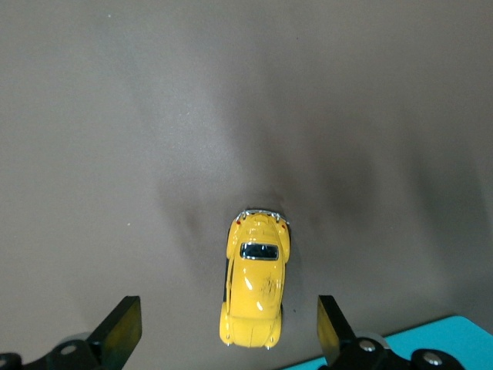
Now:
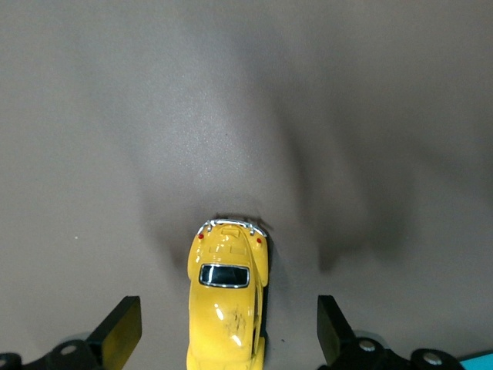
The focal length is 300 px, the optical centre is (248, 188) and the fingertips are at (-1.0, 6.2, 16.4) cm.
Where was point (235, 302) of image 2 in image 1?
[268, 270]
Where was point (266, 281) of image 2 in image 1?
[287, 258]
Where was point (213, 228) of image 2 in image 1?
[247, 216]
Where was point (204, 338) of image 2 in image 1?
[243, 300]
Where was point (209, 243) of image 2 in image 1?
[245, 227]
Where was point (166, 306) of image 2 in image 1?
[202, 279]
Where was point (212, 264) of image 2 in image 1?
[249, 242]
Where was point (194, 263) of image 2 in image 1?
[233, 242]
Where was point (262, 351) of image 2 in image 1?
[279, 317]
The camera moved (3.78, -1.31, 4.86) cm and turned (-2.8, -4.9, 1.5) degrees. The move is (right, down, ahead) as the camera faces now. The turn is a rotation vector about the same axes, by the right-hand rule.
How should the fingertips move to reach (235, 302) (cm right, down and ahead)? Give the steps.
In image 1: (268, 270)
Lens distortion: small
Without the rotation = (268, 270) rotated by (2.8, 4.9, -1.5) degrees = (296, 254)
Disparity in x = 296 - 235 = 61 px
Pixels from centre = 296 - 248 = 48 px
Depth = (focal length · move right - pixels from centre · move ahead) / disparity = (300 · 3.78 - 48 · 4.86) / 61 = (1134 - 233.28) / 61 = 900.72 / 61 = 14.8 cm
Right of the camera = (x - centre x) · depth / focal length = (235 - 248) · 14.8 / 300 = -0.6 cm
Down from the camera = (y - centre y) · depth / focal length = (302 - 188) · 14.8 / 300 = 5.6 cm
Offset = (right, down, depth) - fingertips = (-0.6, 5.6, 14.8) - (-1.0, 6.2, 16.4) = (0.4, -0.6, -1.6) cm
Between the fingers? yes
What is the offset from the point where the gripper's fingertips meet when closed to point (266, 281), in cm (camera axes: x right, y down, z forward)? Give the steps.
In image 1: (287, 258)
Lens distortion: small
Without the rotation = (287, 258) rotated by (2.8, 4.9, -1.5) degrees = (315, 242)
Disparity in x = 315 - 266 = 49 px
Pixels from centre = 315 - 248 = 67 px
Depth = (focal length · move right - pixels from centre · move ahead) / disparity = (300 · 3.78 - 67 · 4.86) / 49 = (1134 - 325.62) / 49 = 808.38 / 49 = 16.5 cm
Right of the camera = (x - centre x) · depth / focal length = (266 - 248) · 16.5 / 300 = 1.0 cm
Down from the camera = (y - centre y) · depth / focal length = (281 - 188) · 16.5 / 300 = 5.1 cm
Offset = (right, down, depth) - fingertips = (1.0, 5.1, 16.5) - (-1.0, 6.2, 16.4) = (2.0, -1.1, 0.1) cm
Between the fingers? maybe
